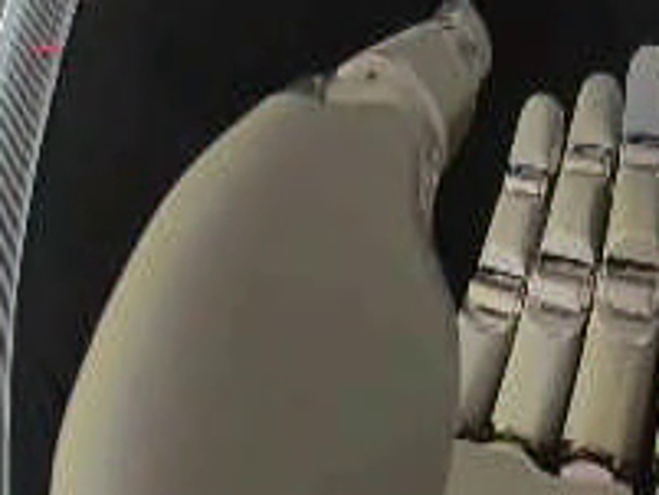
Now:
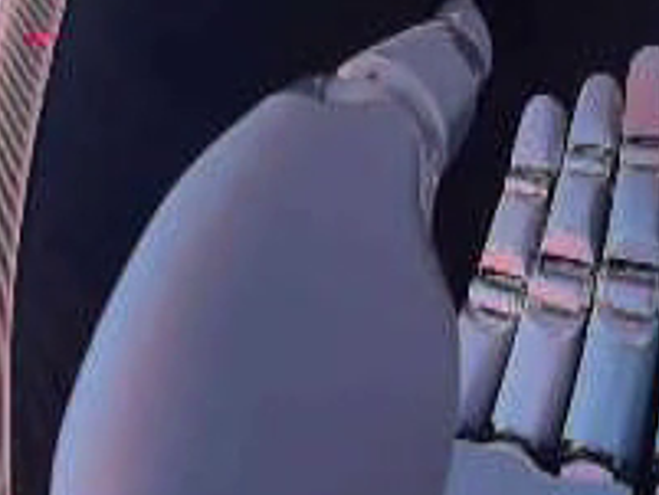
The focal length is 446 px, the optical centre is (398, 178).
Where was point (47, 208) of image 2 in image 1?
[51, 218]
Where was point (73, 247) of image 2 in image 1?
[77, 259]
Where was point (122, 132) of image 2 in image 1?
[128, 147]
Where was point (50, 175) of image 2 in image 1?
[55, 185]
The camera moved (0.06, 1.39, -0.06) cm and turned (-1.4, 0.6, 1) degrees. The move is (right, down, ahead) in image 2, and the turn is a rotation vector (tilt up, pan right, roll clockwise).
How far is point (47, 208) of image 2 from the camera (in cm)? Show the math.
Same point in image 1: (51, 218)
Lens distortion: too large to triangulate
Depth by eye ≈ 92.6 cm
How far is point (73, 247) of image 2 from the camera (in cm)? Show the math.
Same point in image 1: (77, 259)
Lens distortion: too large to triangulate
Depth by eye ≈ 86.2 cm
